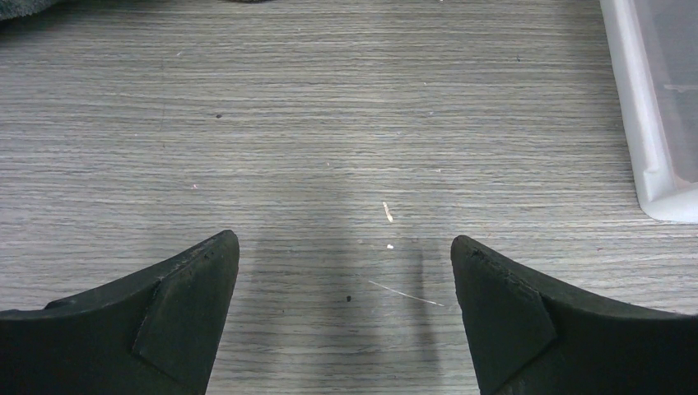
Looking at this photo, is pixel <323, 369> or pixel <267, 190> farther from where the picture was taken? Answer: pixel <267, 190>
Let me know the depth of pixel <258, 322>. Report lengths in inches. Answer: 6.4 inches
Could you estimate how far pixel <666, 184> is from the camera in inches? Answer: 6.7 inches
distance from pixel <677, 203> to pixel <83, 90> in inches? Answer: 12.3 inches
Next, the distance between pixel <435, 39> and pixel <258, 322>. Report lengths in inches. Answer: 7.3 inches
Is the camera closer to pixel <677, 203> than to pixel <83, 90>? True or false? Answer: true
